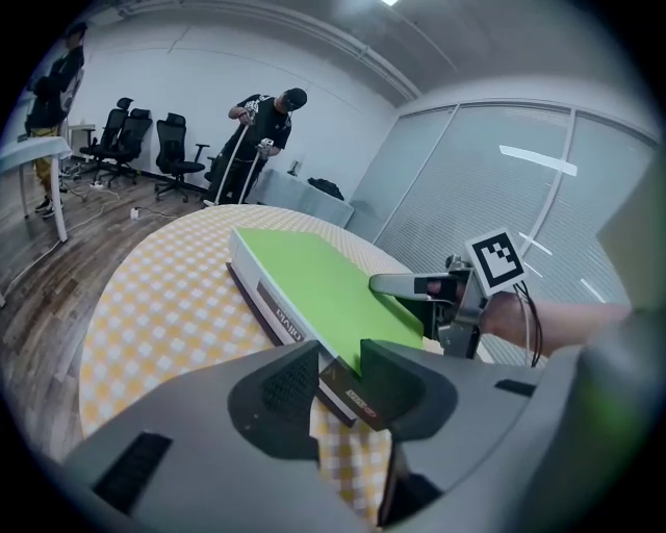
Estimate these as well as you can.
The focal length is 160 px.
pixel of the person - x=260, y=135
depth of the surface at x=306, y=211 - 1.977 meters
